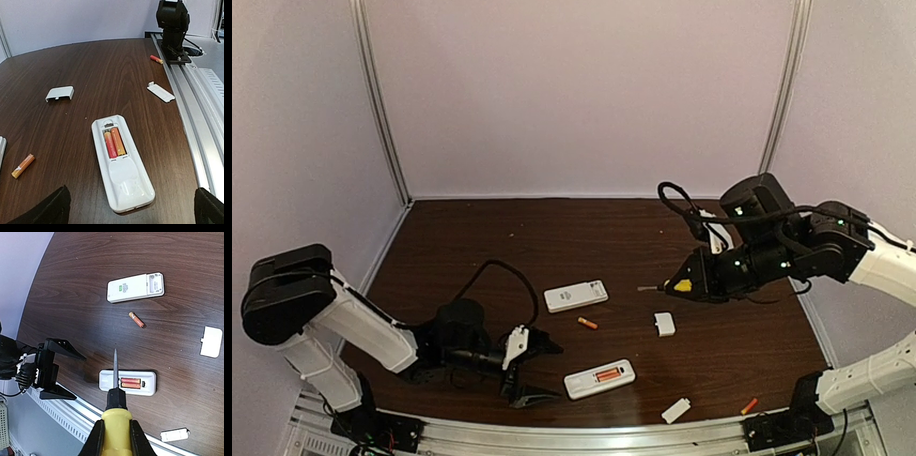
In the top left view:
### Where does the open remote at (122, 184) sit laterally compared with the fingertips? In m, please. Round it. Format: JSON Use signs: + is right.
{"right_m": -0.01}

### What depth would a depth sensor at the camera report for the open remote at (122, 184)? In m, please. Round it. Format: JSON
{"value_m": 0.15}

